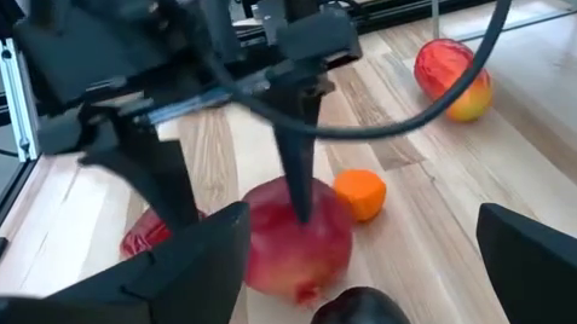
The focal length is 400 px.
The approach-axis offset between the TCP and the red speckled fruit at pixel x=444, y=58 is 295 mm.
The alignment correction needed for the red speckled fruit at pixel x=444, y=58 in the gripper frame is 101 mm right and 7 mm up.
